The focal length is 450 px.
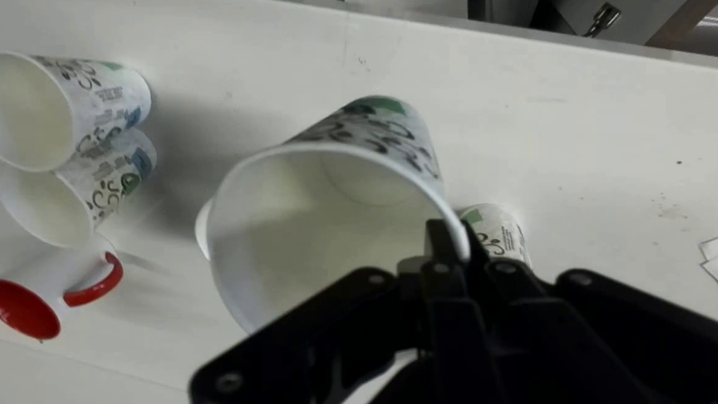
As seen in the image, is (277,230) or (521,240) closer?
(277,230)

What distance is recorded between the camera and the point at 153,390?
692mm

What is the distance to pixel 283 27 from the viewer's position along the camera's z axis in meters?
0.368

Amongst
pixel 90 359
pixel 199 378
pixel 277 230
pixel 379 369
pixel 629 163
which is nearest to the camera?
pixel 199 378

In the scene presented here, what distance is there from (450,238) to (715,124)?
306 mm

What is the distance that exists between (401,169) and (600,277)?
0.061 metres

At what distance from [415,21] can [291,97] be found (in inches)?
4.85

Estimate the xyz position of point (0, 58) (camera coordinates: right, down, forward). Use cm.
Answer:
(-25.3, -10.2, 32.5)

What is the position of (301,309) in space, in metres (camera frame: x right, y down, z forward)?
(-0.014, 0.026, 0.109)

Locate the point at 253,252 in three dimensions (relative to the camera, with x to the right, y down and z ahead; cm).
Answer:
(-3.8, 1.8, 16.5)

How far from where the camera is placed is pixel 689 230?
38.1 centimetres

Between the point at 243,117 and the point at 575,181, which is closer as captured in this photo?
the point at 575,181

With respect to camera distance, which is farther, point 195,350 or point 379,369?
point 195,350

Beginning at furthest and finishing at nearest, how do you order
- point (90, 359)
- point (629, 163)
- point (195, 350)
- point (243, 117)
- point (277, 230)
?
point (90, 359) > point (195, 350) > point (243, 117) > point (629, 163) > point (277, 230)

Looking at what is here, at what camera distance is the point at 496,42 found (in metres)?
0.338

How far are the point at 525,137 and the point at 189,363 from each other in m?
0.556

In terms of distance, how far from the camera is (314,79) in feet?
1.263

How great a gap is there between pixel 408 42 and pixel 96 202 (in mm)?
290

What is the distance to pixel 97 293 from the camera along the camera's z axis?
486 mm

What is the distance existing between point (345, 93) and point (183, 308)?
14.90 inches

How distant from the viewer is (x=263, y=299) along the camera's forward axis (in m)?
0.161

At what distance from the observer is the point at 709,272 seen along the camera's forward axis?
15.61 inches

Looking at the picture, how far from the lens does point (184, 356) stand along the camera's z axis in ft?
2.122
